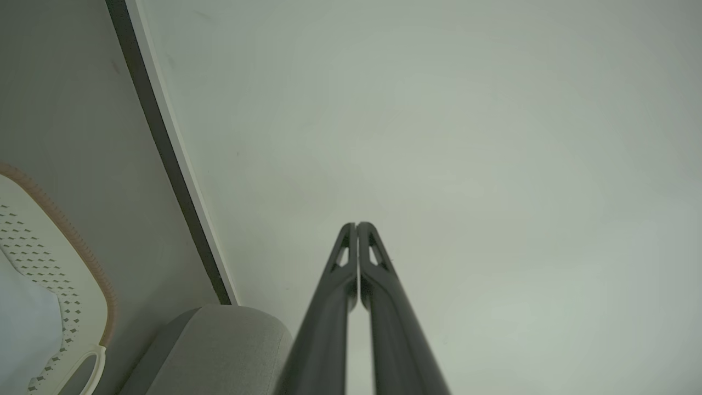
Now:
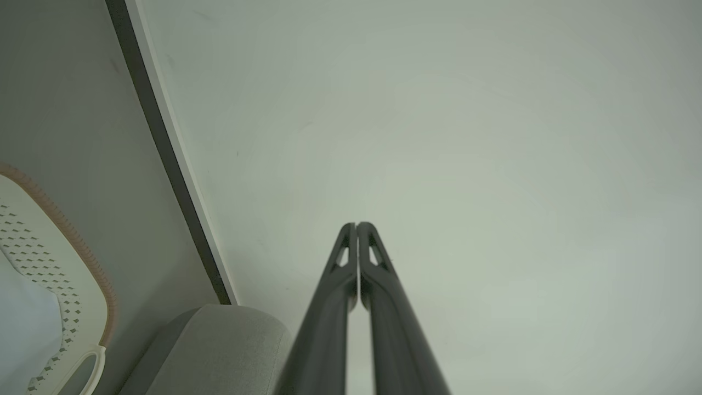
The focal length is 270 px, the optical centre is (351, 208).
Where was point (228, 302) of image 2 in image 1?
[228, 302]
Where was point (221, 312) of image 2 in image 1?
[221, 313]
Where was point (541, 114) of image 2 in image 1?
[541, 114]
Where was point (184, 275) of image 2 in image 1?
[184, 275]
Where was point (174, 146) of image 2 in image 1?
[174, 145]
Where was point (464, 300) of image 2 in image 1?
[465, 299]
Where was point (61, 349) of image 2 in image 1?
[61, 349]
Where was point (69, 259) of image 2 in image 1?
[69, 259]
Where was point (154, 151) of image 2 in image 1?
[154, 150]
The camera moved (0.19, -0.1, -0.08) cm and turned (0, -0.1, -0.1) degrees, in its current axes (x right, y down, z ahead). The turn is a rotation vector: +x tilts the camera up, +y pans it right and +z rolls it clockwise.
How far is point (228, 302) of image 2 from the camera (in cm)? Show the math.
Match in image 1: (228, 302)
Lens distortion: small
Corrected for the turn = (228, 302) rotated by (0, 0.1, 0.1) degrees = (228, 302)
Parallax in x = 228 - 228 = 0 px, too small to triangulate
Depth ≈ 92.3 cm
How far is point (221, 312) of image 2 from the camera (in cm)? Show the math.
Match in image 1: (221, 313)
Lens distortion: small
Corrected for the turn = (221, 313) rotated by (0, 0.1, 0.1) degrees = (221, 313)
Parallax in y = 313 - 312 = 1 px, too small to triangulate
Depth ≈ 66.1 cm
